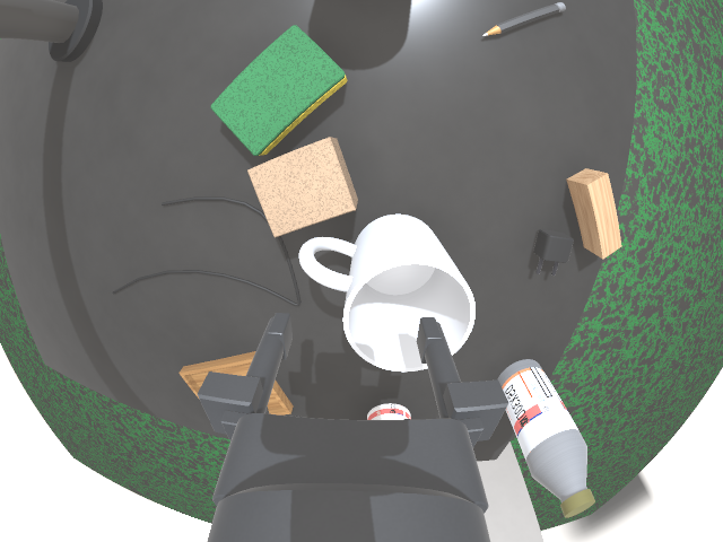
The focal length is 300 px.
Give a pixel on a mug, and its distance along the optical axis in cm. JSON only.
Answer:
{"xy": [395, 290], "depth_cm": 27.0}

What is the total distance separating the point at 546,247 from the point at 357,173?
174 mm

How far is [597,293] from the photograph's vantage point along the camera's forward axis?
4.079 feet

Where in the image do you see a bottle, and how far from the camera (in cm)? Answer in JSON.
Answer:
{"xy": [547, 435], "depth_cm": 21.2}

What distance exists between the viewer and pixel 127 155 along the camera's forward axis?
0.224 meters

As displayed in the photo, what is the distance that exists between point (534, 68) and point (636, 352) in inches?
88.34

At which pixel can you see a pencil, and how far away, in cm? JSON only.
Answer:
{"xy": [525, 18], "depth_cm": 16.3}

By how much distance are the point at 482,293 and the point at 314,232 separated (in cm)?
16.5

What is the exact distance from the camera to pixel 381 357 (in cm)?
18.6

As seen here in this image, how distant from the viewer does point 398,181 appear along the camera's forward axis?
0.771 feet

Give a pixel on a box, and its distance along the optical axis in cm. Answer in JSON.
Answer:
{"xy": [304, 186], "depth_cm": 19.7}

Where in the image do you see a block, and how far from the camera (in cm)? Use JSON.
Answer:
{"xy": [595, 211], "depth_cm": 20.3}

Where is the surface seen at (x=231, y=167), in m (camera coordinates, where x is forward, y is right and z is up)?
(0.232, -0.111, 0.088)

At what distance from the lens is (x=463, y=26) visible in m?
0.179

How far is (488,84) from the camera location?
0.651ft

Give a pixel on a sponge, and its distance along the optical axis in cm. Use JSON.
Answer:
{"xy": [278, 90], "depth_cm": 18.6}

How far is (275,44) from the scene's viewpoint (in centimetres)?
17.1

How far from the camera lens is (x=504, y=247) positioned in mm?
254

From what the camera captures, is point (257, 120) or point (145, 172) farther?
point (145, 172)

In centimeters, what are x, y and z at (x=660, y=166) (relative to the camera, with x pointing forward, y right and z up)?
(95.1, 153.5, 53.7)

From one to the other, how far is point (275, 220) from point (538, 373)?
30.5 centimetres

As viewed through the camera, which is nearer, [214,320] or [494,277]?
[494,277]

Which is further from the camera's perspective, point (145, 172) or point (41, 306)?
point (41, 306)
